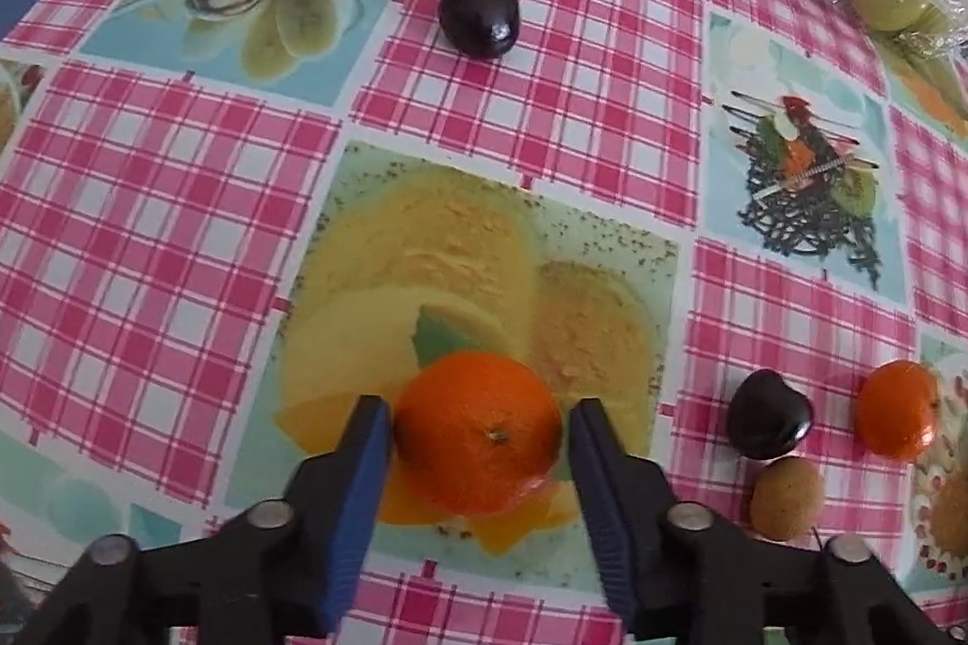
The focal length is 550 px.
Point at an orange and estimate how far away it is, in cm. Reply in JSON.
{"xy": [476, 420], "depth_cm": 11.5}
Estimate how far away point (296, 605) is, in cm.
6.4
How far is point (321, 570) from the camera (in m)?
0.07
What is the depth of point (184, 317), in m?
0.14
